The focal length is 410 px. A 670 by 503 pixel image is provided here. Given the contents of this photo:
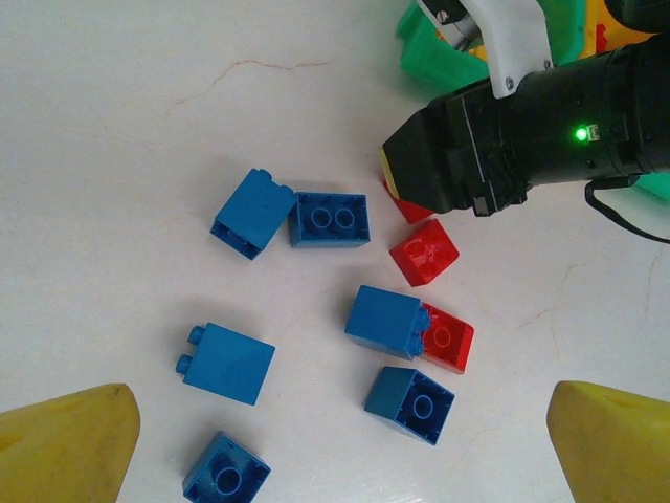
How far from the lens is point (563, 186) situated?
0.381m

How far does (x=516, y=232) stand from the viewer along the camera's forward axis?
1.138 feet

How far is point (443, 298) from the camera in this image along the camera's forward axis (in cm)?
30.5

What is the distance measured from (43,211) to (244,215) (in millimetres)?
107

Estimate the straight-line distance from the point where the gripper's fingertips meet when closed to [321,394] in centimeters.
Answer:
17.2

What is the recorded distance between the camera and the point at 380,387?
259 mm

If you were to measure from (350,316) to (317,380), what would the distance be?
46 mm

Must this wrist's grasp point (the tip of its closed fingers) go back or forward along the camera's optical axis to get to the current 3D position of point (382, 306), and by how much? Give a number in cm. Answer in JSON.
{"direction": "forward", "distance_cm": 15.3}

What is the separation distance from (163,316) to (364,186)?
16.0 cm

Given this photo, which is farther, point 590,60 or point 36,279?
point 36,279

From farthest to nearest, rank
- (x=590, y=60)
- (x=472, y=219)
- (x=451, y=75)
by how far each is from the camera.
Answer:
1. (x=472, y=219)
2. (x=451, y=75)
3. (x=590, y=60)

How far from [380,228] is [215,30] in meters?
0.178

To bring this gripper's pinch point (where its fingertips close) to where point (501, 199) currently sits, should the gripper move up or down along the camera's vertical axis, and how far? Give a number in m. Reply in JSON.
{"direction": "up", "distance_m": 0.061}

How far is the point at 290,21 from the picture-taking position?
30.4cm

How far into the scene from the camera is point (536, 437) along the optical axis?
312 mm

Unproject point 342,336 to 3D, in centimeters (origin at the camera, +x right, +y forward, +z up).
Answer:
(0.5, 26.9, -5.6)

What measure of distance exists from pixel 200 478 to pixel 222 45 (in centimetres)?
26.5

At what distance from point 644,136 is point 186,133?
23.7 cm

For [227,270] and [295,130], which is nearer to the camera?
[227,270]

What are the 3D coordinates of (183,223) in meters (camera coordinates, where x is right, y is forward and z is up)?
(-0.091, 0.246, 0.016)

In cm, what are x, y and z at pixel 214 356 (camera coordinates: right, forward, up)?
(-6.1, 20.7, -5.3)

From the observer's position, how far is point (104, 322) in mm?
219

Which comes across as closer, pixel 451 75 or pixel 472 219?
pixel 451 75

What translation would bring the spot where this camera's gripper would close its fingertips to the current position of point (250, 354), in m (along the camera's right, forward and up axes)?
(-0.046, 0.121, -0.019)

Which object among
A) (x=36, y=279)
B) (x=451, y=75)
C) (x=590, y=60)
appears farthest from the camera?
(x=451, y=75)

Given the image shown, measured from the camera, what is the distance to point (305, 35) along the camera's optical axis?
30.6 cm

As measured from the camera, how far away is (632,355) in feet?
1.216
